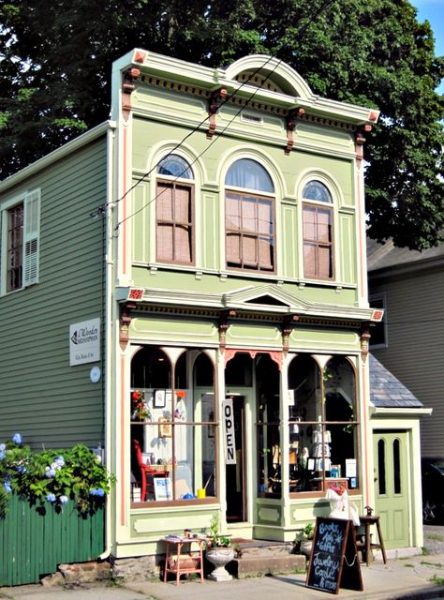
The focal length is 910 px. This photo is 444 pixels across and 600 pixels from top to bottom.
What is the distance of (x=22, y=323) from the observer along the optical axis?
699 inches

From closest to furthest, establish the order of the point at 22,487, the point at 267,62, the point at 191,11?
1. the point at 22,487
2. the point at 267,62
3. the point at 191,11

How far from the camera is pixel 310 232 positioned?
17672 millimetres

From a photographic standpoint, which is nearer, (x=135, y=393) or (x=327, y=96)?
(x=135, y=393)

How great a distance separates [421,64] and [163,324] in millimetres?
15232

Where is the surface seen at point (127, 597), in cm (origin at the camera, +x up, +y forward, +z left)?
(-425, 1302, 134)

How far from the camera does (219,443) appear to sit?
51.1 ft

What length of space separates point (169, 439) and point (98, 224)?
3.83 meters

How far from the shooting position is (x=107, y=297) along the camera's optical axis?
48.6 feet

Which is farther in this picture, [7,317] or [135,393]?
[7,317]

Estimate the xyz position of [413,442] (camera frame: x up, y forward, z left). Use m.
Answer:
(-2.95, 18.84, -3.96)

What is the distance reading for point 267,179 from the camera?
17.2 meters

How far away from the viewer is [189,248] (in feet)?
52.3

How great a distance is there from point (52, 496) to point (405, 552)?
7587mm

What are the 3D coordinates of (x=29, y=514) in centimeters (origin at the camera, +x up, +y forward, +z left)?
(-321, 1369, 289)

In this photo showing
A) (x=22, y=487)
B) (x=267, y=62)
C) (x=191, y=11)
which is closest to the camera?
(x=22, y=487)

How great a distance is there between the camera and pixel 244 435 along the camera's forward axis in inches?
669

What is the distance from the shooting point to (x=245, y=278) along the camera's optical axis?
16.5 meters

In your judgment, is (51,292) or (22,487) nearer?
(22,487)

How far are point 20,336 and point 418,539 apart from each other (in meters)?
8.88

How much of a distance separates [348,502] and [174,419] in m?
3.81

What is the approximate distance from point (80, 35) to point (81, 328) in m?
11.3

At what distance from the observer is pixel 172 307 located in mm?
15203
